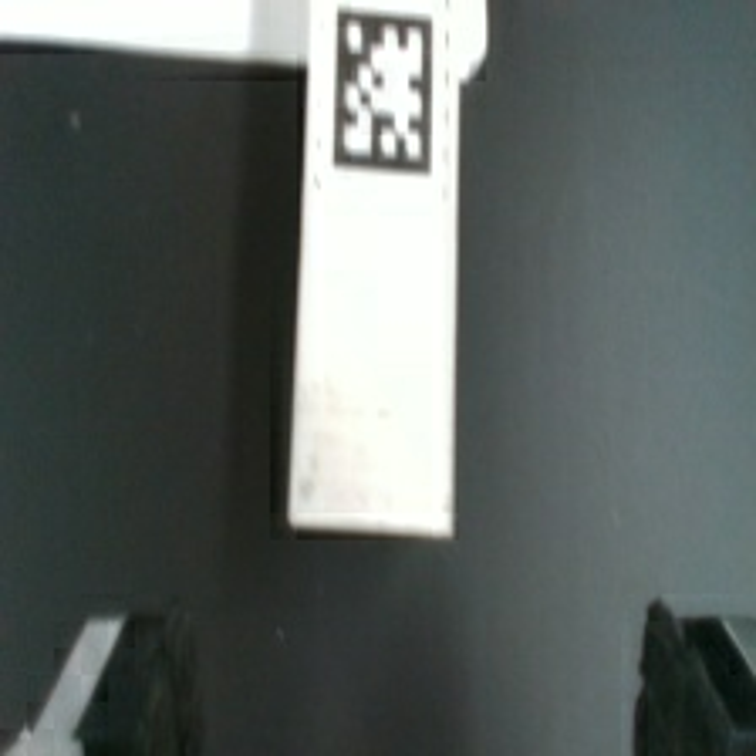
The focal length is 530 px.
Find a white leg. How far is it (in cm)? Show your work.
Position in the image: (379, 305)
Opposite edges: (301, 262), (452, 268)
Size in the image = sqrt((452 - 301)^2 + (268 - 262)^2) = 151 px
Real size ≈ 2.9 cm
Depth = focal length * real size / size in the image = 530 * 2.9 / 151 = 10.2 cm
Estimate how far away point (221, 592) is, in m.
0.12
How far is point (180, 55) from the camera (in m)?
0.14
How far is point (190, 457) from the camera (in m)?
0.13
